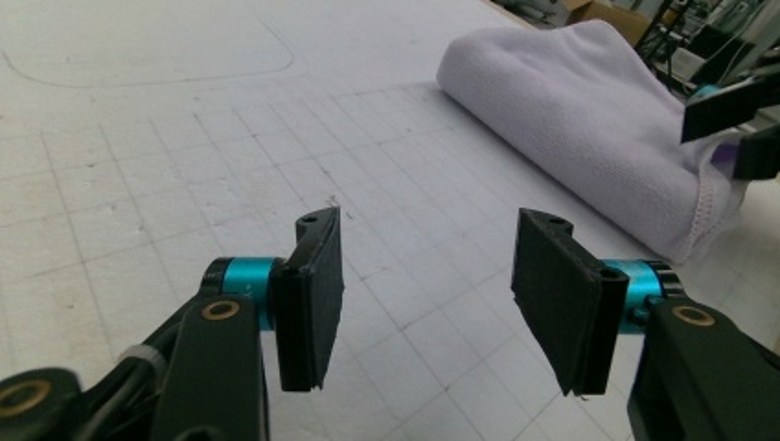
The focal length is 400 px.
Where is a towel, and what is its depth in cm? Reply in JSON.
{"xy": [580, 118], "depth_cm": 23.0}
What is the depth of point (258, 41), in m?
0.266
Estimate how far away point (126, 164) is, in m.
0.161
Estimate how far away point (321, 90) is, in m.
0.243
